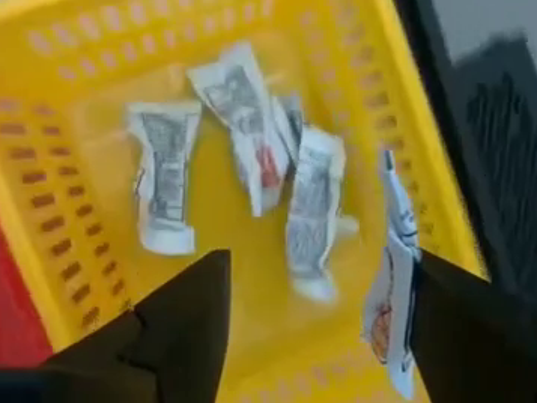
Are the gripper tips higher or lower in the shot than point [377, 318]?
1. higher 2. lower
1

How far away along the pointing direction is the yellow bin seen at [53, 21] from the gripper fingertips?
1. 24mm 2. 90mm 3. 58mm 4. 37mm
4

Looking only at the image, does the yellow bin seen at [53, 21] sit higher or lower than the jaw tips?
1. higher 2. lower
1

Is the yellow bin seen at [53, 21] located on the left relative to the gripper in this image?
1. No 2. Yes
2

